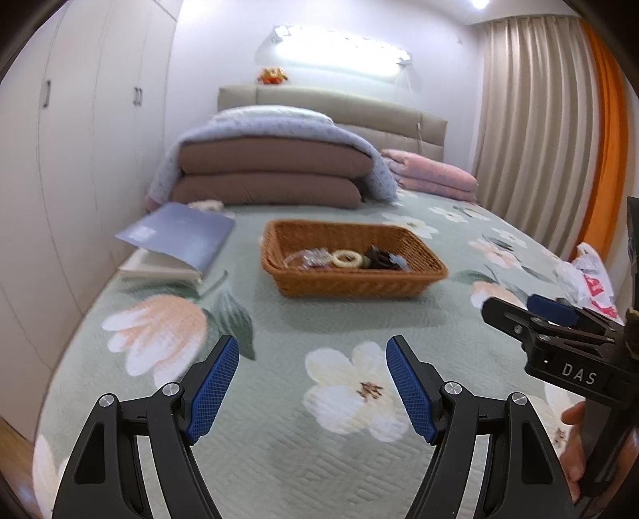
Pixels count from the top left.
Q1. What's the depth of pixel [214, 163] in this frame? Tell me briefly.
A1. Relative to the camera, pixel [214, 163] sits at a depth of 62.6 cm.

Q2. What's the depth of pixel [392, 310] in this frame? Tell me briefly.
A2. Relative to the camera, pixel [392, 310] sits at a depth of 35.4 cm.

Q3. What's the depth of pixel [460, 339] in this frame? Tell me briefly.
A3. Relative to the camera, pixel [460, 339] sits at a depth of 30.7 cm.

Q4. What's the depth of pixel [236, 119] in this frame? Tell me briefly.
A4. Relative to the camera, pixel [236, 119] sits at a depth of 61.0 cm.

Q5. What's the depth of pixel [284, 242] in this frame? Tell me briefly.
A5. Relative to the camera, pixel [284, 242] sits at a depth of 45.4 cm.

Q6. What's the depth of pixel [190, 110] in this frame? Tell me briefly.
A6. Relative to the camera, pixel [190, 110] sits at a depth of 144.7 cm.

